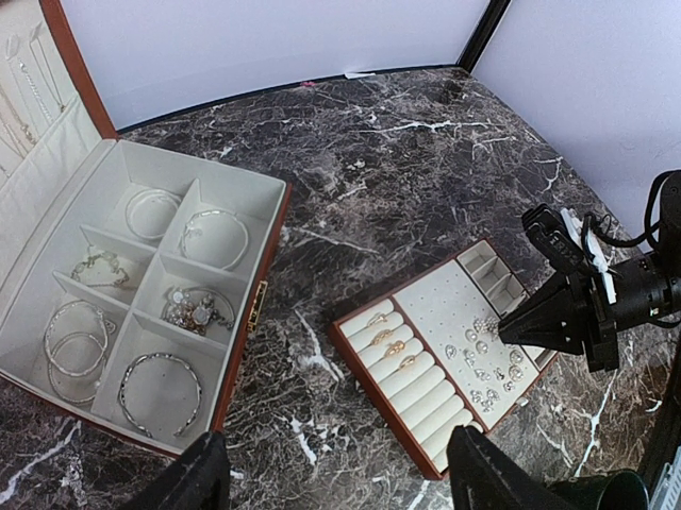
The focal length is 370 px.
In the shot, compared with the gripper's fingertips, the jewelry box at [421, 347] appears higher.
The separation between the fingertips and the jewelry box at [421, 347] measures 21.7 centimetres.
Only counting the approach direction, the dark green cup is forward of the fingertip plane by 5.8 centimetres.
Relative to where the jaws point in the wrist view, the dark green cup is 18.6 centimetres down.
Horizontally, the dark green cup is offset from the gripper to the right.
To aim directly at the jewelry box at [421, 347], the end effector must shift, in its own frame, down.
